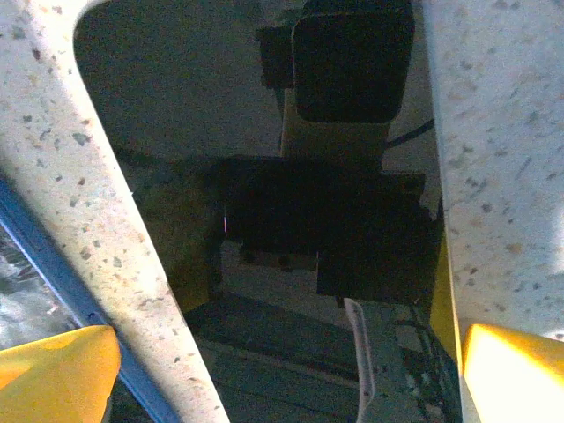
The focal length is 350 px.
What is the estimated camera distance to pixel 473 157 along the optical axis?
8.0cm

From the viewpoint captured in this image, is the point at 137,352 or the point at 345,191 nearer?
the point at 345,191

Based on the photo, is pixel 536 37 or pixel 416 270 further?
pixel 416 270

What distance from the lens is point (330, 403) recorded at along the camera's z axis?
111 mm

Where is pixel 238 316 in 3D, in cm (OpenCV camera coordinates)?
(-1.3, 3.0, 10.3)

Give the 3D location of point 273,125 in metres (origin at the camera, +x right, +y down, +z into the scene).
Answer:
(-0.002, -0.021, 0.082)

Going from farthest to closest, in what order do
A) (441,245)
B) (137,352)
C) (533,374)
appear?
(137,352), (441,245), (533,374)

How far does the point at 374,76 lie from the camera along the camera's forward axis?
7.6 cm

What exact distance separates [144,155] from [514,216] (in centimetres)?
9.4

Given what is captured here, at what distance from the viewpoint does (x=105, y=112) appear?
0.086 meters

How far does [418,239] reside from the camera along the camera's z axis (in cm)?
8.8

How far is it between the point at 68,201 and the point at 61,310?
1.29 inches

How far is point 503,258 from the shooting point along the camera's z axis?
0.288ft

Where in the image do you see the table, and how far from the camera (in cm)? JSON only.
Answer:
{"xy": [512, 133], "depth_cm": 7.7}

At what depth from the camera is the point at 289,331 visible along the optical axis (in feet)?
0.336

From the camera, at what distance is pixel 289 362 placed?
0.350 ft

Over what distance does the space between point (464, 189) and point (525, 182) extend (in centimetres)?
1.4

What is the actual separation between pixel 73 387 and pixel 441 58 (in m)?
0.108
